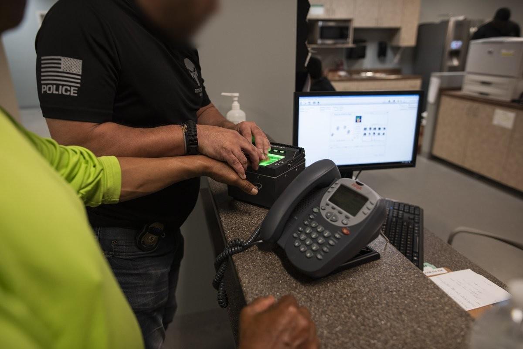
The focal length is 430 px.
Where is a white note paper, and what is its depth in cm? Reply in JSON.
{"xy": [470, 289], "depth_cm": 99.0}
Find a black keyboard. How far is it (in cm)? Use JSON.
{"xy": [405, 230], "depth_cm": 126.2}
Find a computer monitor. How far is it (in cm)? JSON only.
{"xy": [358, 127], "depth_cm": 142.0}
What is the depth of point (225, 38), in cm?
149.3
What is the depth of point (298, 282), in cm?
73.7
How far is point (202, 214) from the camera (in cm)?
164.6
